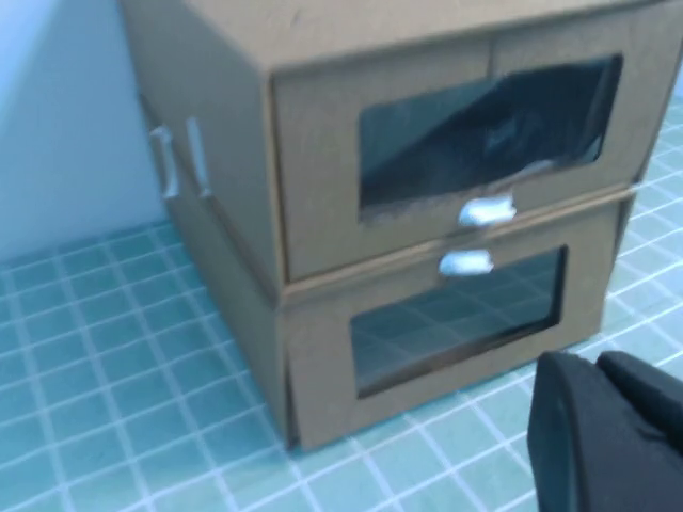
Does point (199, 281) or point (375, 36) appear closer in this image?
point (375, 36)

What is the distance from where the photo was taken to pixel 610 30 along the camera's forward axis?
0.388 meters

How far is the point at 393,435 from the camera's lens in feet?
1.635

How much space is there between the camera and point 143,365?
569mm

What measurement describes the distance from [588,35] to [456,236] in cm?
14.4

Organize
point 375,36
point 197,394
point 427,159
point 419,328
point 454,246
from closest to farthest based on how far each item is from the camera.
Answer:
point 375,36 → point 427,159 → point 454,246 → point 419,328 → point 197,394

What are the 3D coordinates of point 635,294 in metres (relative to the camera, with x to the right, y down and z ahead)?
(0.285, 0.031, 0.625)

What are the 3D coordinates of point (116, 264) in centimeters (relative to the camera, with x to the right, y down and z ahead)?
(-23.4, 0.2, 69.3)

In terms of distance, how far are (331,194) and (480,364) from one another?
0.753ft

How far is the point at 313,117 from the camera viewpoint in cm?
33.4

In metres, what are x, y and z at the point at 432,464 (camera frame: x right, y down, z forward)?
(0.070, 0.148, 0.476)

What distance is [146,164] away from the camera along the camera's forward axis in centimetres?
71.2

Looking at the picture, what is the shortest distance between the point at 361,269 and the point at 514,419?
0.639 ft

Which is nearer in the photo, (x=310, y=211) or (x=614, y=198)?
(x=310, y=211)

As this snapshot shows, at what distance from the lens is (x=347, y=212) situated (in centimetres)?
38.1

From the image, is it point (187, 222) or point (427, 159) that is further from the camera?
point (187, 222)

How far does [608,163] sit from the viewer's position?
459mm

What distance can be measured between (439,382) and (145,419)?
23.5 cm

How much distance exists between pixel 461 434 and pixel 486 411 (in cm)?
3.2

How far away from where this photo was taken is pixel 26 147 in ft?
2.121

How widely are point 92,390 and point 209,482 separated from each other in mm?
146

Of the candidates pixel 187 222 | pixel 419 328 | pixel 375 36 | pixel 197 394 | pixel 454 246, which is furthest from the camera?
pixel 187 222

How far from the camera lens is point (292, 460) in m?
0.483
